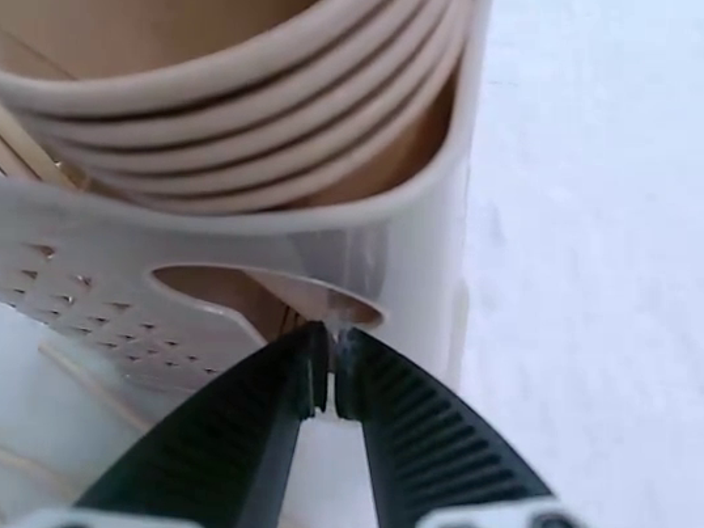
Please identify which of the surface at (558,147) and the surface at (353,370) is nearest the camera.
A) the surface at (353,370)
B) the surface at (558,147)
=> A
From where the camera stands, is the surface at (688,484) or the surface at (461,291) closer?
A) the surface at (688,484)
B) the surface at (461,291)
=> A
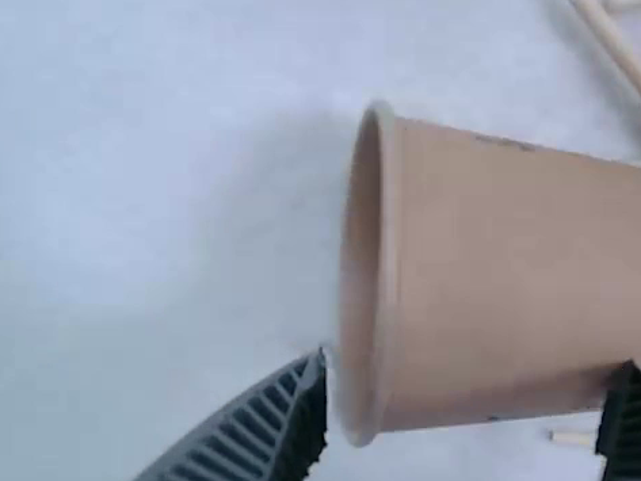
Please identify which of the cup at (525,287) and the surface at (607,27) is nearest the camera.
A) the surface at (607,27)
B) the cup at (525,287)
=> B
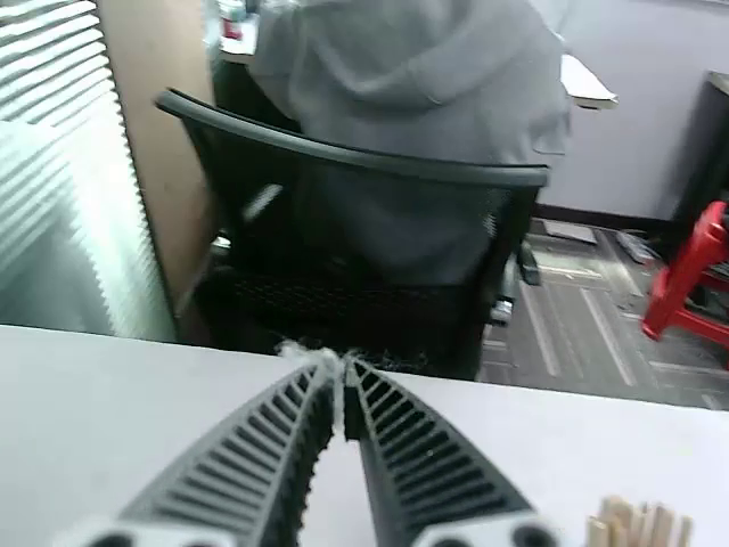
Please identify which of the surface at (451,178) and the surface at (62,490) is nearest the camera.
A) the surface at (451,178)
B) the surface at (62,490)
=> B
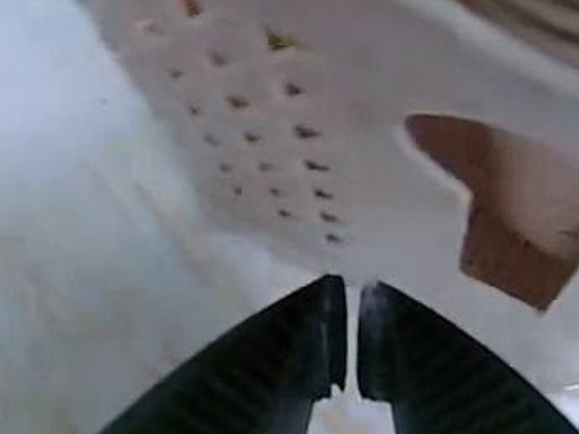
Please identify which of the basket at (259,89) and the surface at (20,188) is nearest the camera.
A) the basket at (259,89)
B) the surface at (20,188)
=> A
